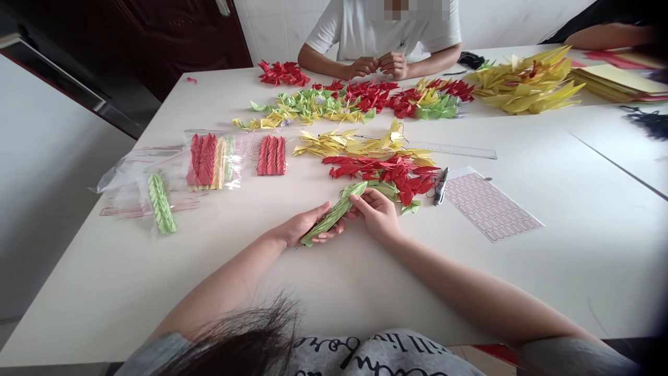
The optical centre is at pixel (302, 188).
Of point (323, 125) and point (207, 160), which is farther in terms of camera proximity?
point (323, 125)

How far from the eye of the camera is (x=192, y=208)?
376 mm

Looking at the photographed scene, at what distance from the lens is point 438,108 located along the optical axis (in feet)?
1.64

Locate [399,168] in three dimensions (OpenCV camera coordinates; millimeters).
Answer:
(210, -59, 358)

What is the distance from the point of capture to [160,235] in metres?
0.35

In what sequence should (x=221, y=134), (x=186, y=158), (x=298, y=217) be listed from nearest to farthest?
(x=298, y=217) → (x=186, y=158) → (x=221, y=134)

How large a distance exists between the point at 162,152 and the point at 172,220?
0.27 m

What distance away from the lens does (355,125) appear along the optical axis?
513mm

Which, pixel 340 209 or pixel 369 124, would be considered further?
pixel 369 124

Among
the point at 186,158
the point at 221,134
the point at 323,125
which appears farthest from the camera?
the point at 323,125

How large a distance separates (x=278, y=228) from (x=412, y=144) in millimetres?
444

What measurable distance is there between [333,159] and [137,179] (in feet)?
1.59

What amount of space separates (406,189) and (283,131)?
0.38m

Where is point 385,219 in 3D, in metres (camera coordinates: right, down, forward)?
(0.134, 0.066, 0.267)

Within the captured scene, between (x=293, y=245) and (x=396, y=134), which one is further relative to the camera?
(x=396, y=134)

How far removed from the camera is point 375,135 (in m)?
0.47

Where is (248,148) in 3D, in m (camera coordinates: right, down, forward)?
(-0.150, -0.149, 0.461)

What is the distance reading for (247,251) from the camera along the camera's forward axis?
0.27 meters

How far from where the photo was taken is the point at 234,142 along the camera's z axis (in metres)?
0.45

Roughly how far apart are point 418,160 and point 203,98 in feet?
2.65

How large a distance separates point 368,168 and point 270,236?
0.27 metres

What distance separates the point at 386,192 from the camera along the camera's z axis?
357 mm

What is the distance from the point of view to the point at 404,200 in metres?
0.33
